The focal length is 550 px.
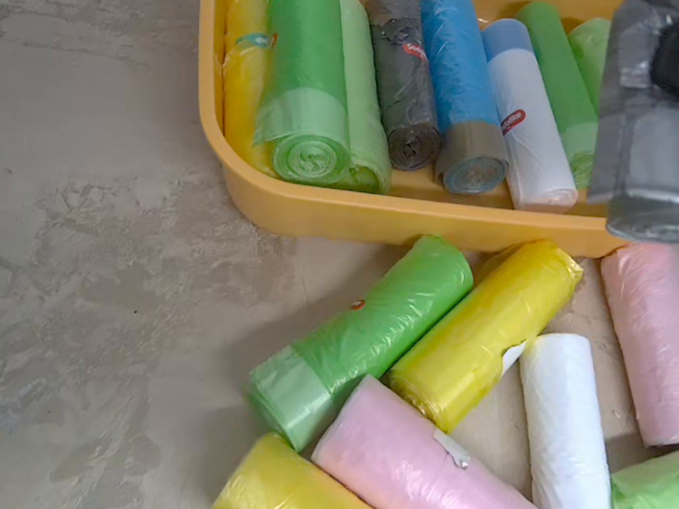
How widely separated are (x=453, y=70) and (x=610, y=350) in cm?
21.7

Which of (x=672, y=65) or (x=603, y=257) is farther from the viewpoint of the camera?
(x=603, y=257)

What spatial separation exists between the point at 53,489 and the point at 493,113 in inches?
12.80

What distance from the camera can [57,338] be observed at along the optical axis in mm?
314

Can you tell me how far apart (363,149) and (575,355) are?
6.86 inches

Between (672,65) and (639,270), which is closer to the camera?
(672,65)

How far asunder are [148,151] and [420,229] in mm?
177

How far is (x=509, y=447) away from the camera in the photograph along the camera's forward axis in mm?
324

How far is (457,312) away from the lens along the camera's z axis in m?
0.32

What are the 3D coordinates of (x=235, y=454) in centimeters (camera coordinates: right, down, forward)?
(-5.4, 10.2, 30.2)

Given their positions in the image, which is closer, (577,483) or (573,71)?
(577,483)

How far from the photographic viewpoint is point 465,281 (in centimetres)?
33.1

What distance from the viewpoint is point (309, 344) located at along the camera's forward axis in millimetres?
301

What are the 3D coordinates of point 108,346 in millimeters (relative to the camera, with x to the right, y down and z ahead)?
(-118, 48, 316)

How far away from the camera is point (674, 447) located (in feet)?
1.07

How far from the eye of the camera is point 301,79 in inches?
12.55

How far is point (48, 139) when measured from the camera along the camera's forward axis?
371 mm

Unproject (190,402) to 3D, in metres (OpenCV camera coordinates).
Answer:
(-0.078, 0.077, 0.312)

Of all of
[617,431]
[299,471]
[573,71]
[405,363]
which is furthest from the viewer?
[573,71]

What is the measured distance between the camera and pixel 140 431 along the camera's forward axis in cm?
30.1

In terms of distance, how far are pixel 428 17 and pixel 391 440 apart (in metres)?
0.30

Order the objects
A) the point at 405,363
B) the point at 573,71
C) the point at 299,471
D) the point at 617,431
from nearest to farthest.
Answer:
the point at 299,471, the point at 405,363, the point at 617,431, the point at 573,71

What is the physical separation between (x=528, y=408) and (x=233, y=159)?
0.21 m
